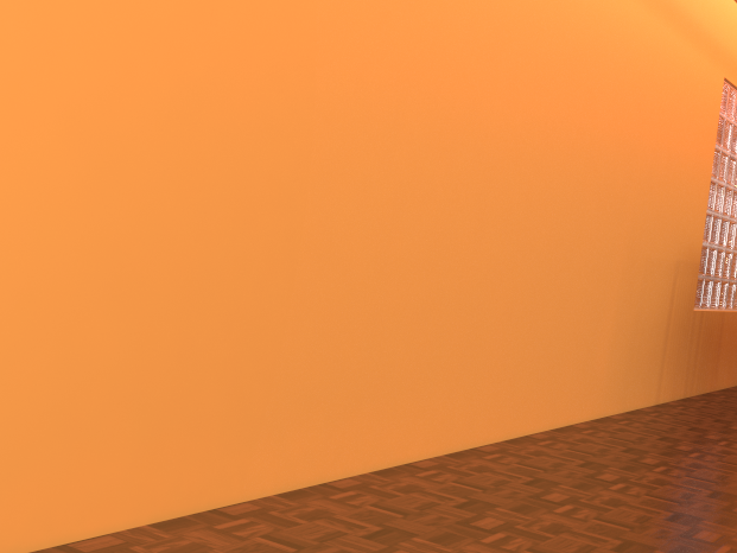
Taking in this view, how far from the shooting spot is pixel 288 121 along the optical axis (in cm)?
242

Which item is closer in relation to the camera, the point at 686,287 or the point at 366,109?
the point at 366,109

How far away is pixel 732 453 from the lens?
13.0 ft

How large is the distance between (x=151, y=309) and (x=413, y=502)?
0.90 meters

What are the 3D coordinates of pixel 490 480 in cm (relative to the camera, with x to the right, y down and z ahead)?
(35, 58, 301)

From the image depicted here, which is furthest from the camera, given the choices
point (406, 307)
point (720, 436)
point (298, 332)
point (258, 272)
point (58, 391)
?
point (720, 436)

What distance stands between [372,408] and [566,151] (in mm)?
1405

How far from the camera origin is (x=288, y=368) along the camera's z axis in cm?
255

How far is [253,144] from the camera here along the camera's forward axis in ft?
7.64

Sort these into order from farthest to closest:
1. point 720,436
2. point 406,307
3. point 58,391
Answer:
point 720,436, point 406,307, point 58,391

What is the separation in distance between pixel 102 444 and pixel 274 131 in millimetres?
778

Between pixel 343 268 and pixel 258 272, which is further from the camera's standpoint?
pixel 343 268

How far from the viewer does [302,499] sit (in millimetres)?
2563

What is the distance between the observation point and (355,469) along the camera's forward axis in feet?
9.40

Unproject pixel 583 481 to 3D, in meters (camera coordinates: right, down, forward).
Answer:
(0.64, 0.61, 3.15)

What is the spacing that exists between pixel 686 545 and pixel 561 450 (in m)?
1.06

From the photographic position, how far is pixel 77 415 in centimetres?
202

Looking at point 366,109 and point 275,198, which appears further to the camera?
point 366,109

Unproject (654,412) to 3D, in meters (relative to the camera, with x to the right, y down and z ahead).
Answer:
(1.33, 0.63, 4.84)

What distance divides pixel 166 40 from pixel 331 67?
552 mm

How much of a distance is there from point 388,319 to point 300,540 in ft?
2.70

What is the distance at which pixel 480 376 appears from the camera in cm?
343

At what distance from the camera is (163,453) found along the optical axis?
2.23 metres
